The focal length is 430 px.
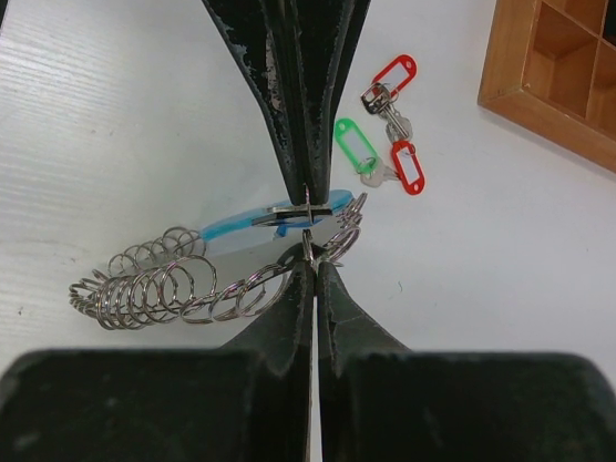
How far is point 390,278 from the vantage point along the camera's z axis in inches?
14.07

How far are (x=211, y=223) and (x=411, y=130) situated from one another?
18.4 cm

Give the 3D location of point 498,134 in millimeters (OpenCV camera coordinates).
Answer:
(181, -92, 404)

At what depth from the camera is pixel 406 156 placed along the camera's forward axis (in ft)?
1.173

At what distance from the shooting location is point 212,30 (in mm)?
297

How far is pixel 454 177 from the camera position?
38.3 centimetres

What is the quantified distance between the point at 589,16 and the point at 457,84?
0.537ft

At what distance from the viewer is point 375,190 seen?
1.150 feet

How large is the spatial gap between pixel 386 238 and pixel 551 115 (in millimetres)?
192

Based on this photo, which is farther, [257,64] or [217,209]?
[217,209]

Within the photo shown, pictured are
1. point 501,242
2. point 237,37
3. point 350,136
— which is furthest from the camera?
point 501,242

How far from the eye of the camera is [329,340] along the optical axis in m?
0.083

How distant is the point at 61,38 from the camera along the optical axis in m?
0.262

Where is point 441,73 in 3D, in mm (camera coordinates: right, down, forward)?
(118, -140, 376)

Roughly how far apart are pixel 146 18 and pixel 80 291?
0.180m

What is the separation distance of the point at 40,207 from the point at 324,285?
0.717ft

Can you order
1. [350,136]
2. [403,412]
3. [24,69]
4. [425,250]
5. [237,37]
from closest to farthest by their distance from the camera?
[403,412], [237,37], [24,69], [350,136], [425,250]

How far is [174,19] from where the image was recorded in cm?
28.7

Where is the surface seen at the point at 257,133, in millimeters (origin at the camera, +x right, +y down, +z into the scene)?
(-36, -70, 311)

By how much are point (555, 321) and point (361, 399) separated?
485 mm

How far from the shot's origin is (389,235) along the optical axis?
0.356 m

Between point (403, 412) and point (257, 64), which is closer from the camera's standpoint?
point (403, 412)

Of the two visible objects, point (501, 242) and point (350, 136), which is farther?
point (501, 242)
